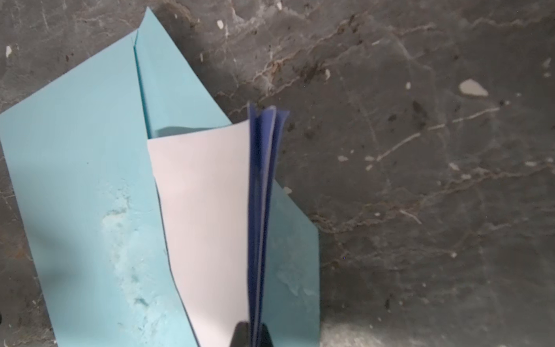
The point at (154, 274) appears at a camera distance of 127 mm.
Weighing the point at (456, 297) against the envelope located at (88, 192) for camera distance, the nearer is the point at (456, 297).
By my estimate, the point at (370, 162) is 112 mm from the camera.
The z-distance from the camera to the point at (83, 29) is 134 mm.
The point at (420, 302) appears at a camera distance of 110 mm.
Of the point at (15, 334) and the point at (352, 138), the one nearer the lens is the point at (352, 138).
